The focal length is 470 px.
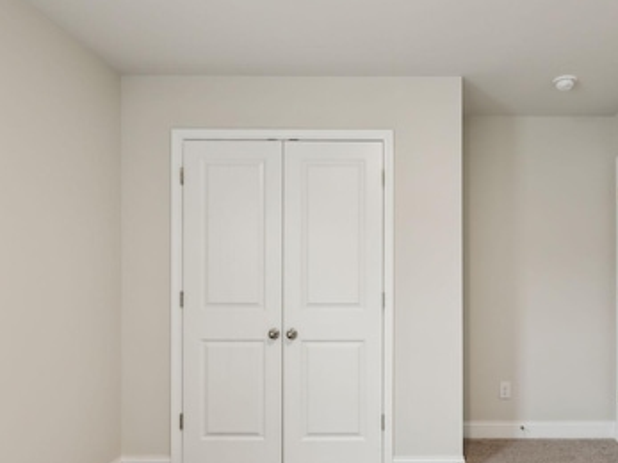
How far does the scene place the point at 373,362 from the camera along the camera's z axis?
9.01 feet

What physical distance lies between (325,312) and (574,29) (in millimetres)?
2023

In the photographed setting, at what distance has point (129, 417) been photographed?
2995 mm

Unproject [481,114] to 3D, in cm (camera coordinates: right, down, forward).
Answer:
(133, -88, 346)

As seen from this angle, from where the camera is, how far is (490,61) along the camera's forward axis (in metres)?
2.59

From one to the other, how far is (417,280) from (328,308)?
0.57 meters

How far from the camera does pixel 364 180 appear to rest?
9.42ft

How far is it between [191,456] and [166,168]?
5.76 feet

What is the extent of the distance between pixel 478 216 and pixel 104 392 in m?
2.71

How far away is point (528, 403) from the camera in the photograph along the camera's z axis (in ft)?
10.3

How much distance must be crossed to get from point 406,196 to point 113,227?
1737mm

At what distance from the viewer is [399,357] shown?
2.71m

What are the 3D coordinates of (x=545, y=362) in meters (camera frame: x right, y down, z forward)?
(1.80, 0.99, 3.16)

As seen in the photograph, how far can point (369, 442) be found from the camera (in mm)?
2684

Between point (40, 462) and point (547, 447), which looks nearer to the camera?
point (40, 462)

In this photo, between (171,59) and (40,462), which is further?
(171,59)

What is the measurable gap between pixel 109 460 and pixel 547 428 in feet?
9.59

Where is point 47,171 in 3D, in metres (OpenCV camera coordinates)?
(-1.20, -0.26, 2.59)

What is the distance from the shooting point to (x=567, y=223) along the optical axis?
3265 millimetres

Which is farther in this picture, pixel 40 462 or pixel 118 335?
pixel 118 335

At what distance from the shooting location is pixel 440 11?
7.18 feet
